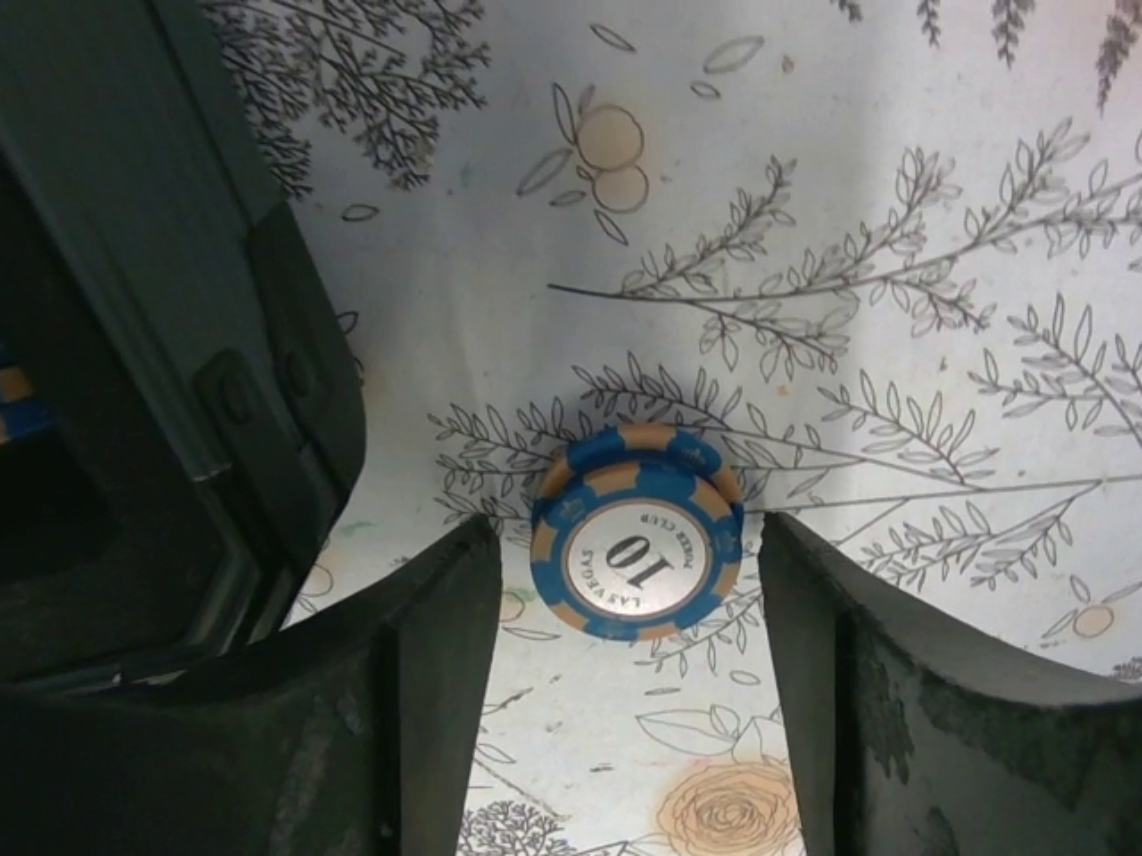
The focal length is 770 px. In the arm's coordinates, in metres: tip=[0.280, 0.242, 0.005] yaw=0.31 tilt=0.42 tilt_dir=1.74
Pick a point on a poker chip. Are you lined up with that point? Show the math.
Poker chip: at (639, 526)
Where the gripper would land: (629, 531)
Gap right in the image ~ 0.002 m
Gap up in the image ~ 0.007 m
Image right, in the arm's axes = (cos(yaw), sin(yaw)) = (cos(0.31), sin(0.31)) = (0.952, 0.305)
Image up, in the arm's axes = (-sin(yaw), cos(yaw)) = (-0.305, 0.952)
Move = gap right * image right + gap up * image up = 0.002 * (0.952, 0.305) + 0.007 * (-0.305, 0.952) = (0.000, 0.007) m
New position = tip + move = (0.280, 0.242) + (0.000, 0.007) = (0.280, 0.249) m
Distance to move = sqrt(0.000**2 + 0.007**2) = 0.007 m
Lined up (within 0.02 m)? 0.007 < 0.02, so yes
